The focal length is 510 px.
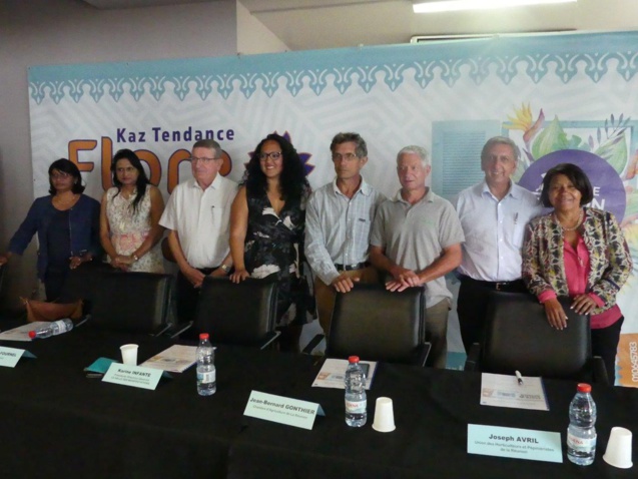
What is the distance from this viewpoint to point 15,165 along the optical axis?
162 inches

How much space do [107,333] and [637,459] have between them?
204cm

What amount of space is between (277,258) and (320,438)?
1546 millimetres

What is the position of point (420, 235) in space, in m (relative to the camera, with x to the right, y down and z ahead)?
(0.50, -0.02, 2.52)

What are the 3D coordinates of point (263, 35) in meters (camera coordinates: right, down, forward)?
(-0.48, -1.76, 4.39)

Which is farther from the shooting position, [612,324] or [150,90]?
[150,90]

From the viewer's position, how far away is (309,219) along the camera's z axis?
8.94 ft

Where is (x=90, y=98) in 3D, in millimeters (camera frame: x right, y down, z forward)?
(-1651, -1018, 3670)

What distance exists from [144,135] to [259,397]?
2572mm

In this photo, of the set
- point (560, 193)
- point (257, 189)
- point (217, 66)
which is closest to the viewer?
point (560, 193)

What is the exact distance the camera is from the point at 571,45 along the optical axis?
2.75 meters

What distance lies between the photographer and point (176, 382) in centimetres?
175

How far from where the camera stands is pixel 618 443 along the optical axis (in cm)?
121

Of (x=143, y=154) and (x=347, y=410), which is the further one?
(x=143, y=154)

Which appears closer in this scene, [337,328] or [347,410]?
[347,410]

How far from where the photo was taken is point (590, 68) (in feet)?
9.03

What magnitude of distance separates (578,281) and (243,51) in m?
2.83

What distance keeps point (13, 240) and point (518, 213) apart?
11.0 ft

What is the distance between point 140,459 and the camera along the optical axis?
4.84 feet

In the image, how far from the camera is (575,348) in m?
2.06

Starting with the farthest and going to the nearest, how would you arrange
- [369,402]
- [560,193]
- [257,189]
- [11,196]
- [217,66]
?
[11,196] > [217,66] > [257,189] > [560,193] > [369,402]

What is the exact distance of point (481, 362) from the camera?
7.25 ft

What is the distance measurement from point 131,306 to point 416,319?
1450 mm
